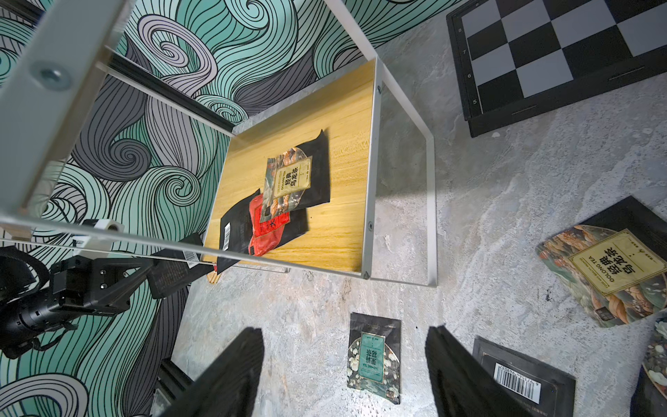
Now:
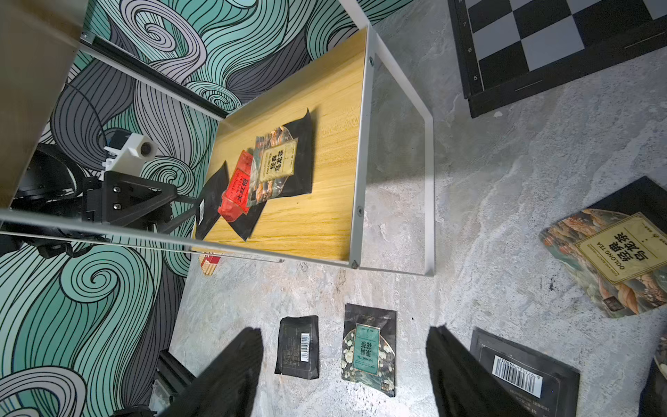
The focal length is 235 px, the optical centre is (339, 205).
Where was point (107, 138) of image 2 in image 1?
[118, 149]
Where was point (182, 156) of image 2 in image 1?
[189, 166]
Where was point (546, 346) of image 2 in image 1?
[543, 354]
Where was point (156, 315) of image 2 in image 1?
[159, 323]
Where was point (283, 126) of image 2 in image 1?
[296, 147]
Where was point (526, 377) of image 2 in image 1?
[525, 384]
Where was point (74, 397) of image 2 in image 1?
[76, 405]
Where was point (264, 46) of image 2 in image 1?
[273, 63]
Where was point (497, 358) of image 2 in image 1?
[498, 365]
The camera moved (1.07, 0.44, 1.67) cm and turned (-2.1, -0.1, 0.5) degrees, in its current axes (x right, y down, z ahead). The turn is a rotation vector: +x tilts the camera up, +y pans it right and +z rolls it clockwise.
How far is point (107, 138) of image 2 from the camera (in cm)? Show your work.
Match in image 1: (118, 149)
Lens distortion: small
Without the rotation = (118, 149) rotated by (2.1, 0.1, -0.5) degrees = (116, 142)
Parallax in x = 116 - 107 = 9 px, too small to triangulate
Depth by eye ≈ 62.2 cm
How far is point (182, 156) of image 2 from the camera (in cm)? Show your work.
Match in image 1: (189, 166)
Lens distortion: small
Without the rotation = (189, 166) rotated by (2.1, 0.1, -0.5) degrees = (188, 158)
Parallax in x = 188 - 182 = 6 px, too small to triangulate
Depth by eye ≈ 75.0 cm
